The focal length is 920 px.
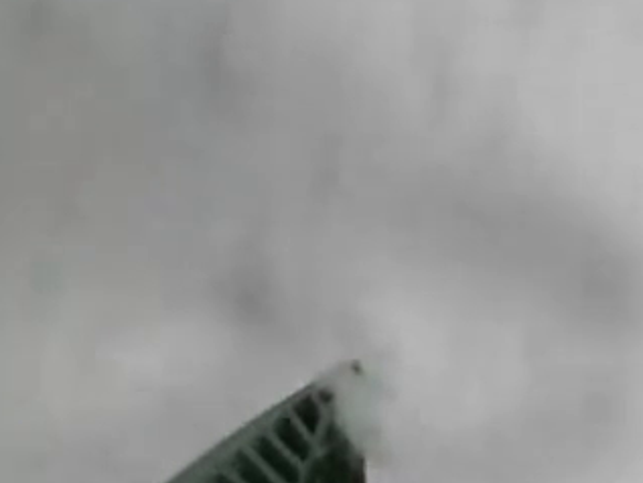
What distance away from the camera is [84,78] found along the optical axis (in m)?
0.118

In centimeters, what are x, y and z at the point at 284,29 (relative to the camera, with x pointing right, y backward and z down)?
(-0.4, -11.4, -2.6)

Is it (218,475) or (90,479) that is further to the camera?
(90,479)

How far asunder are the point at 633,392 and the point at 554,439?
14 mm

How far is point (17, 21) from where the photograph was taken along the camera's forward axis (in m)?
0.116

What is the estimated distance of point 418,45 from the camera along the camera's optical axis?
0.371 feet

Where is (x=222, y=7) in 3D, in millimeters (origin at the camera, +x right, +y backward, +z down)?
(-12, -113, -29)

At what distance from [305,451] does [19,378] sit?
0.051 m

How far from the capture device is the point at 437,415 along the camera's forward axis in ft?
0.453

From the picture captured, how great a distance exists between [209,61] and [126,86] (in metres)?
0.011

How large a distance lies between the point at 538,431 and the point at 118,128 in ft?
0.247

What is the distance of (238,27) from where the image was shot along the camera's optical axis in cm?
11.4

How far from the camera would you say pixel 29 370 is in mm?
139

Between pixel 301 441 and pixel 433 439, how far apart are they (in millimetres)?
35

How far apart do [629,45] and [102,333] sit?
8.3cm

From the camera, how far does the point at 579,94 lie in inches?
4.51

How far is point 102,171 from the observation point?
0.407 ft

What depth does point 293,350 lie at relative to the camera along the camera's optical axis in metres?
0.135

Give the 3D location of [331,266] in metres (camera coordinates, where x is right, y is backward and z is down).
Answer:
(0.001, -0.128, 0.004)
